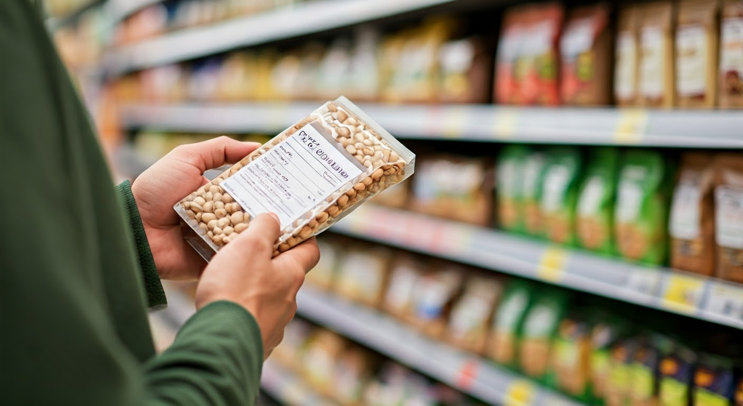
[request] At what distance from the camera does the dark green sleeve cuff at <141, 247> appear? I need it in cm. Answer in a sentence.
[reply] Measured from the camera, the dark green sleeve cuff at <141, 247> is 52.0 centimeters away.
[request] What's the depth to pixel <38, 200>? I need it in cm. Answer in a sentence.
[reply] The image puts pixel <38, 200> at a depth of 30.7 centimeters.
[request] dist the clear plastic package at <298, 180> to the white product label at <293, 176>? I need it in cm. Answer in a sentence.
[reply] The direct distance between the clear plastic package at <298, 180> and the white product label at <293, 176> works out to 0.5 centimeters.
